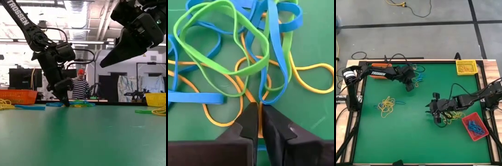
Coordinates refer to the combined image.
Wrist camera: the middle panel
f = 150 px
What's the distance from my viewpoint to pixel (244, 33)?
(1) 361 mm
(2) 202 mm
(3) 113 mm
3
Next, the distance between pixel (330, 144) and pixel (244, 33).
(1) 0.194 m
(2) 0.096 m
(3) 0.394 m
2
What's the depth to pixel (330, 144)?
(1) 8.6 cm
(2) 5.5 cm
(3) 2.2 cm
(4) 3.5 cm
4
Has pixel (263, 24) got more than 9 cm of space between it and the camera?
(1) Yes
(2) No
1
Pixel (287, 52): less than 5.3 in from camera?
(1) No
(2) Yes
2
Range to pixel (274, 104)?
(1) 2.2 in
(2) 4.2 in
2
